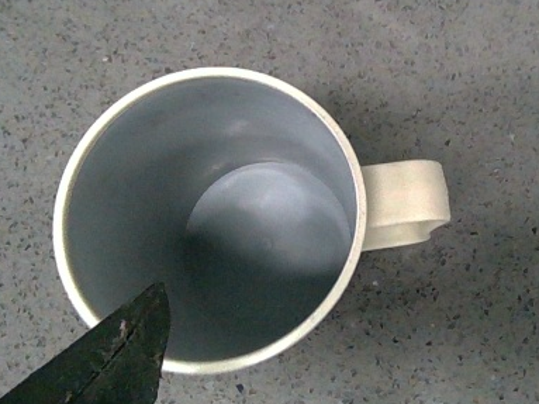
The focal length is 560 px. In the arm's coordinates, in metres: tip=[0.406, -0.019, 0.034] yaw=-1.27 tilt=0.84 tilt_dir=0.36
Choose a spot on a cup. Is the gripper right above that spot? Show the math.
Cup: pixel (213, 185)
Going straight down, the gripper lands at: (380, 328)
Gap right in the picture ≈ -0.072 m
Gap up in the picture ≈ 0.059 m
Picture right, in the arm's axes = (cos(yaw), sin(yaw)) = (cos(-1.27), sin(-1.27)) = (0.296, -0.955)
Picture up, in the arm's axes = (-sin(yaw), cos(yaw)) = (0.955, 0.296)
Move = gap right · picture right + gap up · picture up = -0.072 · (0.296, -0.955) + 0.059 · (0.955, 0.296) = (0.035, 0.086) m
New position = tip + move = (0.406, -0.019) + (0.035, 0.086) = (0.441, 0.067) m
Length of the move = √(0.035² + 0.086²) = 0.093 m
Lined up (within 0.02 m)? 0.093 ≥ 0.02, so no
